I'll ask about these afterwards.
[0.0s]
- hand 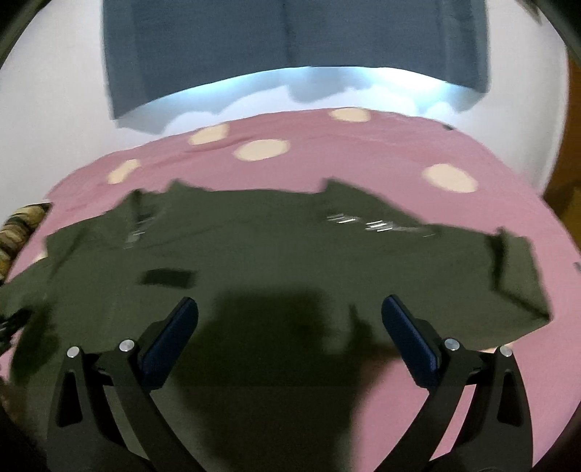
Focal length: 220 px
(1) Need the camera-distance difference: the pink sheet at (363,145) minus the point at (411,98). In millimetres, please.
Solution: Approx. -249 millimeters.
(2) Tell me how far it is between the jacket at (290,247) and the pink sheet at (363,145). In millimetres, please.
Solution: Approx. 323 millimeters.
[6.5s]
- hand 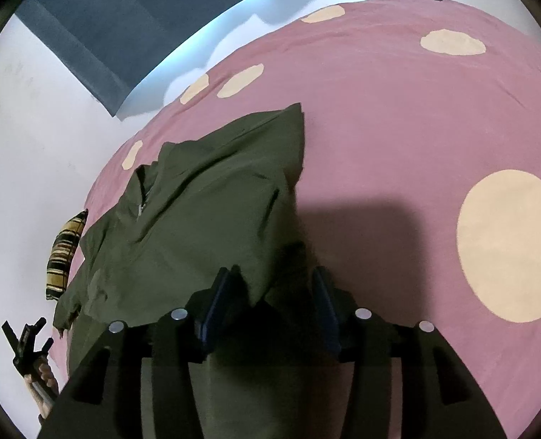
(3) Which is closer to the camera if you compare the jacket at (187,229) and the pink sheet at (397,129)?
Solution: The pink sheet.
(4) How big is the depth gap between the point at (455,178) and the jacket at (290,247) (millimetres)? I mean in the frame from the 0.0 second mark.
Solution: Approx. 99 millimeters.
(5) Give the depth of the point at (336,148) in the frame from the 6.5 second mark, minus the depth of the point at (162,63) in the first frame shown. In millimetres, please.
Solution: -294 millimeters.
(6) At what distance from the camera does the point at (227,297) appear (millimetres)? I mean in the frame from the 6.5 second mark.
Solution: Approx. 100 millimeters.
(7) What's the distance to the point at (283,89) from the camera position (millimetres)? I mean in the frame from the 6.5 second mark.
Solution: Approx. 259 millimeters.
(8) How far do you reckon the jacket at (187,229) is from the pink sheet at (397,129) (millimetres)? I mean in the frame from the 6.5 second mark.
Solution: Approx. 196 millimeters.
